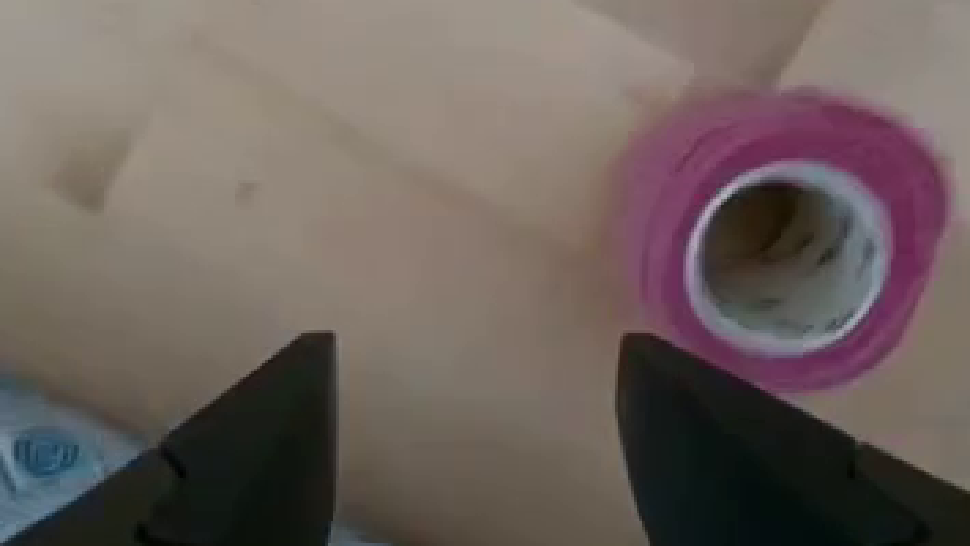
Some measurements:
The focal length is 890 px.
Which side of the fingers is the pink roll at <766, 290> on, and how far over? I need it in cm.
5.7 centimeters right, more or less.
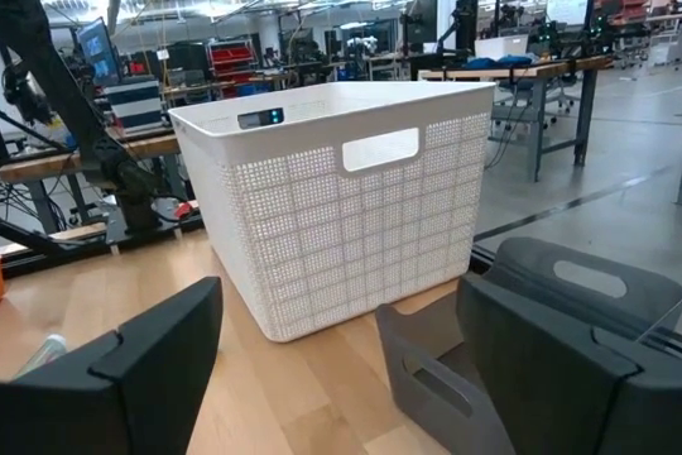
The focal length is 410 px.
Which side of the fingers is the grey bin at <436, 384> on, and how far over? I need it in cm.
7.6 centimeters right, more or less.
